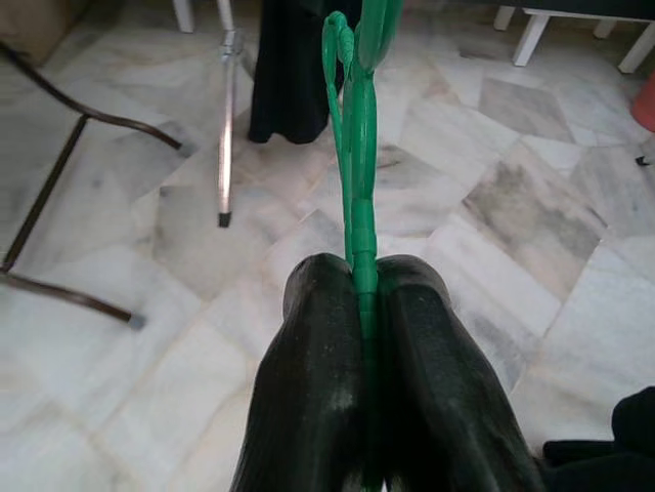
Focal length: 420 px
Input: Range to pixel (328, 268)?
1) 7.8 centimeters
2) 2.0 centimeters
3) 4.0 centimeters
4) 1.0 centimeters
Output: 1)
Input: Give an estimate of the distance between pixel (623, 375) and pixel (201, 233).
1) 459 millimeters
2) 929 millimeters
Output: 2)
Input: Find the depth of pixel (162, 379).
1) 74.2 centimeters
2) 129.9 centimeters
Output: 1)
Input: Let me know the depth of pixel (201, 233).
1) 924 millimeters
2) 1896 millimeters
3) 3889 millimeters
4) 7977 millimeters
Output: 1)
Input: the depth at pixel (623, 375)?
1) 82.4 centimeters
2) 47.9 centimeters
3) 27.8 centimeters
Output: 1)
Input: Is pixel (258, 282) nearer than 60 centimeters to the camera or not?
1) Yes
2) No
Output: 2)
